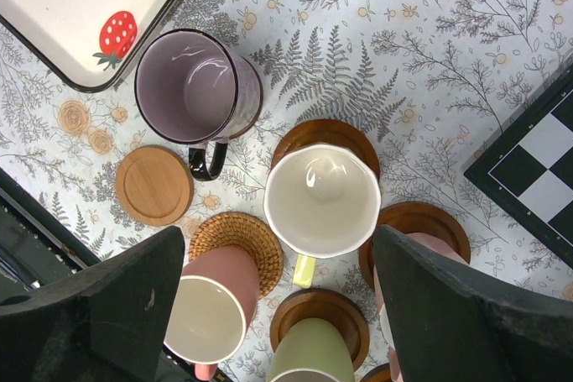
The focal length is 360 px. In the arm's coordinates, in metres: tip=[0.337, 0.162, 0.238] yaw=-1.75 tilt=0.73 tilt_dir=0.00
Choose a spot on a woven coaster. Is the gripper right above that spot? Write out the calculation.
Woven coaster: at (233, 227)
Spot straight below the gripper: (315, 171)
Error right in the image: about -0.089 m
Error up in the image: about -0.063 m
Image right, in the arm's axes = (cos(yaw), sin(yaw)) = (cos(-1.75), sin(-1.75)) = (-0.178, -0.984)
Image up, in the arm's axes = (-sin(yaw), cos(yaw)) = (0.984, -0.178)
Move = error right * image right + error up * image up = -0.089 * (-0.178, -0.984) + (-0.063) * (0.984, -0.178) = (-0.046, 0.099) m
Target = tip + move = (0.337, 0.162) + (-0.046, 0.099) = (0.291, 0.261) m
Length of the move = sqrt((-0.046)^2 + 0.099^2) = 0.109 m
Lined up (within 0.02 m)? 0.109 >= 0.02, so no
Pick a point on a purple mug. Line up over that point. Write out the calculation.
Purple mug: at (199, 89)
Spot straight below the gripper: (315, 171)
Error right in the image: about -0.121 m
Error up in the image: about 0.085 m
Image right, in the arm's axes = (cos(yaw), sin(yaw)) = (cos(-1.75), sin(-1.75)) = (-0.178, -0.984)
Image up, in the arm's axes = (-sin(yaw), cos(yaw)) = (0.984, -0.178)
Move = error right * image right + error up * image up = -0.121 * (-0.178, -0.984) + 0.085 * (0.984, -0.178) = (0.105, 0.104) m
Target = tip + move = (0.337, 0.162) + (0.105, 0.104) = (0.442, 0.266) m
Length of the move = sqrt(0.105^2 + 0.104^2) = 0.148 m
Already lined up (within 0.02 m)? 0.148 >= 0.02, so no
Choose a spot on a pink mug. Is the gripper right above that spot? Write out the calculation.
Pink mug: at (218, 285)
Spot straight below the gripper: (315, 171)
Error right in the image: about -0.072 m
Error up in the image: about -0.082 m
Image right, in the arm's axes = (cos(yaw), sin(yaw)) = (cos(-1.75), sin(-1.75)) = (-0.178, -0.984)
Image up, in the arm's axes = (-sin(yaw), cos(yaw)) = (0.984, -0.178)
Move = error right * image right + error up * image up = -0.072 * (-0.178, -0.984) + (-0.082) * (0.984, -0.178) = (-0.068, 0.085) m
Target = tip + move = (0.337, 0.162) + (-0.068, 0.085) = (0.269, 0.247) m
Length of the move = sqrt((-0.068)^2 + 0.085^2) = 0.109 m
Lined up (within 0.02 m)? 0.109 >= 0.02, so no
